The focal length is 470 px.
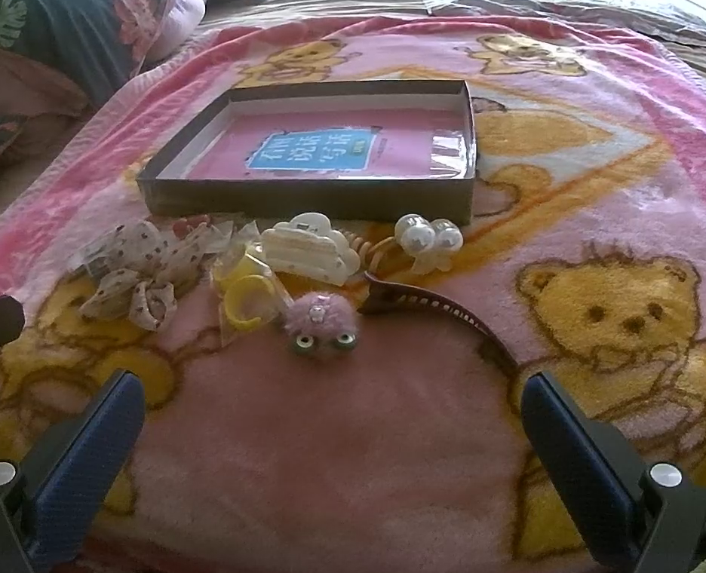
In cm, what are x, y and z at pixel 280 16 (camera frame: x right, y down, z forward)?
(-18.2, -69.1, 103.8)

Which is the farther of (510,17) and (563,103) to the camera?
(510,17)

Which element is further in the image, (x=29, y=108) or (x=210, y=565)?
(x=29, y=108)

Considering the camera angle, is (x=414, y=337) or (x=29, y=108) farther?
(x=29, y=108)

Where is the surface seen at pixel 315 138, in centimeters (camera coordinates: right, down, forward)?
(-3.9, -15.8, 47.7)

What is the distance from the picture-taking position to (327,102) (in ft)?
1.729

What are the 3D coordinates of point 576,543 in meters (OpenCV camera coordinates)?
(0.123, 0.143, 0.204)

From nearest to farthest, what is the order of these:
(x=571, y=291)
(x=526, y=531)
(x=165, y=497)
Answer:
1. (x=526, y=531)
2. (x=165, y=497)
3. (x=571, y=291)

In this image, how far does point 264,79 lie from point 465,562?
26.48 inches

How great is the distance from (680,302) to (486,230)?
0.532 ft

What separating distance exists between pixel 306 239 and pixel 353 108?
285 mm

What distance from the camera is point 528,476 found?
224mm

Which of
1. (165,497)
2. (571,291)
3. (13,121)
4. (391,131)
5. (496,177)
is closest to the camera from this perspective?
(165,497)

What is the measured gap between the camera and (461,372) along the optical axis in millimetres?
259

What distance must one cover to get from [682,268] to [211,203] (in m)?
0.392

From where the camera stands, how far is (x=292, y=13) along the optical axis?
1.047 metres

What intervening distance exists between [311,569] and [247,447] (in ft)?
0.271

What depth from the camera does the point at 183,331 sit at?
0.966 feet

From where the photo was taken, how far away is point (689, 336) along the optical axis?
0.249 meters

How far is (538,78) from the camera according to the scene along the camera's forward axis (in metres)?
0.559

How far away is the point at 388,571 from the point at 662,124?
537 millimetres

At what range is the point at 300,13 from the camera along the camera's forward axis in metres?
1.038

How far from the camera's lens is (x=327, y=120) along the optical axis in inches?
20.12
